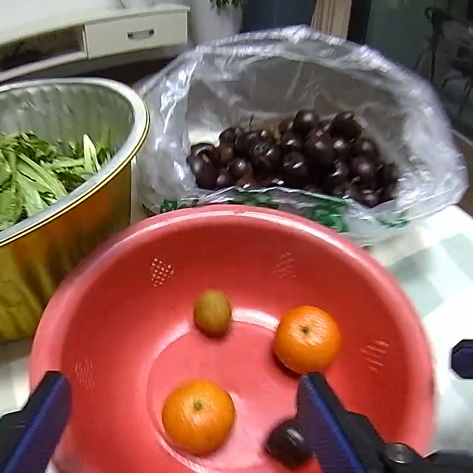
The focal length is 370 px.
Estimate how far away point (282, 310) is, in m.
0.234
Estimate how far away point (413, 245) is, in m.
0.292
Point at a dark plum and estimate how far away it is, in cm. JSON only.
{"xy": [289, 443], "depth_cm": 16.7}
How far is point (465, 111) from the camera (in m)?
1.763
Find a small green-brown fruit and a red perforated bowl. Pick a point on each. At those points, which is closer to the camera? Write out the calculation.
Small green-brown fruit: pixel (212, 312), depth: about 22.0 cm
Red perforated bowl: pixel (104, 317), depth: about 19.9 cm
Compare the depths: 19.9 < 22.0
Closer to the camera: red perforated bowl
